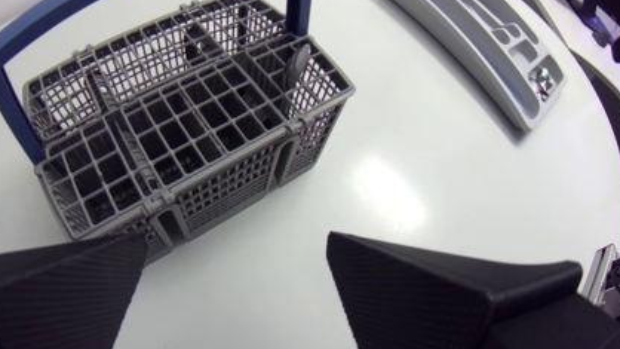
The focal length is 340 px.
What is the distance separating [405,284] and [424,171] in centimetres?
31.8

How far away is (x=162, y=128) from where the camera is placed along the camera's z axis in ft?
0.642

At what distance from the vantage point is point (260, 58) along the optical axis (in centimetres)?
23.3

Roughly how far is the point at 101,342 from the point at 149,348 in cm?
20.7

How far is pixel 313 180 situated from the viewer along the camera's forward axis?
335 millimetres

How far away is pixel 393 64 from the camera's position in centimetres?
43.9

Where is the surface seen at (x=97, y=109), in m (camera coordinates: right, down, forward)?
(-0.139, -0.043, 0.187)

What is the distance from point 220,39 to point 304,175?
0.509 ft

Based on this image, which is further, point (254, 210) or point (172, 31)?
point (254, 210)

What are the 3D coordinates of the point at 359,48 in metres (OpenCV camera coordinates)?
(0.074, -0.171, 0.439)

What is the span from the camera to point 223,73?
0.221 m

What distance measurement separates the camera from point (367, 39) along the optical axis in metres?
0.452

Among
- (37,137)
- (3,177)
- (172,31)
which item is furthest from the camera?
(3,177)

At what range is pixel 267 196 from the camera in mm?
317

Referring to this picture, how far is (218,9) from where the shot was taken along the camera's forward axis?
0.261m

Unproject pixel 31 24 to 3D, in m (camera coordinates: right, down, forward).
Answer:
(-0.120, -0.067, 0.100)

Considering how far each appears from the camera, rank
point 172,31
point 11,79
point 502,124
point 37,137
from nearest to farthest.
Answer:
point 37,137 < point 172,31 < point 11,79 < point 502,124

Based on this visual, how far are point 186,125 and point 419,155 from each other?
10.63 inches

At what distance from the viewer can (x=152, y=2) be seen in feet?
1.346

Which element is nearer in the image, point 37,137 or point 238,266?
point 37,137

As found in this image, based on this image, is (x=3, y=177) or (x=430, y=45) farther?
(x=430, y=45)

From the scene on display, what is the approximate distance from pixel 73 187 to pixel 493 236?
411 mm

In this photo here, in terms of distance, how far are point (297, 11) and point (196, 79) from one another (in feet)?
0.300
